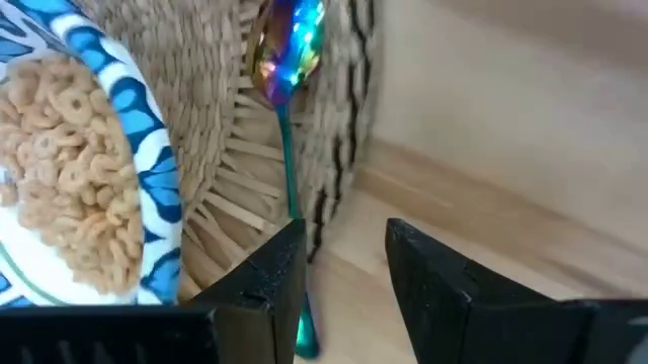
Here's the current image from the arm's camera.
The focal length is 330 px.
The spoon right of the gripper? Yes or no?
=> no
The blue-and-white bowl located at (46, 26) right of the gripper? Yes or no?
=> no
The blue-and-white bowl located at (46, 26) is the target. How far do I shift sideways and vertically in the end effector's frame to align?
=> 11.1cm left / 6.7cm up
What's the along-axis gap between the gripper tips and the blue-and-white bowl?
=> 3.5cm
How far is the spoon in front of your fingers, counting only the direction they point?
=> 4.5cm
